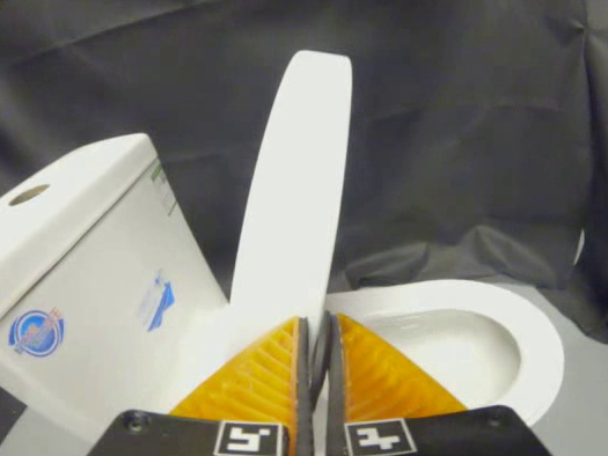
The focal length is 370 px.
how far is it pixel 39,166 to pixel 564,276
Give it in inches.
66.8 inches
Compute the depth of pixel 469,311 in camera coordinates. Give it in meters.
0.524 meters
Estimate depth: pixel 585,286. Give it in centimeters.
95.9 centimeters
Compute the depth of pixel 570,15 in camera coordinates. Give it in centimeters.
58.8 centimeters
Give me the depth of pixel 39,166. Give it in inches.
34.0 inches
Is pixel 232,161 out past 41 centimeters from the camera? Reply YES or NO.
YES
